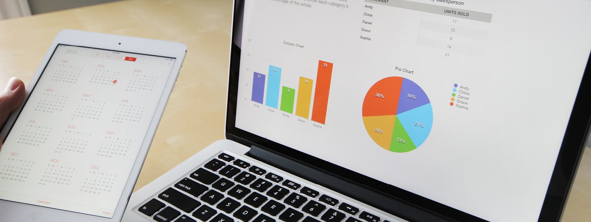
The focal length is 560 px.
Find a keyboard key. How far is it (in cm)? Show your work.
Position in the image: (179, 199)
Edge pixels: (161, 193), (198, 206)
Size in pixels = sqrt((198 - 161)^2 + (206 - 193)^2) = 39 px
Physical size ≈ 3.7 cm
Distance from the camera = focal length * physical size / size in pixels = 560 * 3.7 / 39 = 53.1 cm
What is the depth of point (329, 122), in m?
0.55
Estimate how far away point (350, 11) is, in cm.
51.7
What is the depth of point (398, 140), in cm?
50.9
